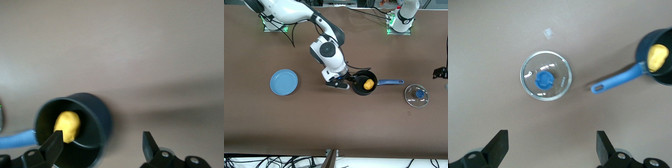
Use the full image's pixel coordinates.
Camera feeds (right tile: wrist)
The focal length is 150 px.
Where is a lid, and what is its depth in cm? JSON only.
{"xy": [546, 75], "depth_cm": 46.3}
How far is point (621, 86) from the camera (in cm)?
52.7
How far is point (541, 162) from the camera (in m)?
0.60
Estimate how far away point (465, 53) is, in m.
0.49
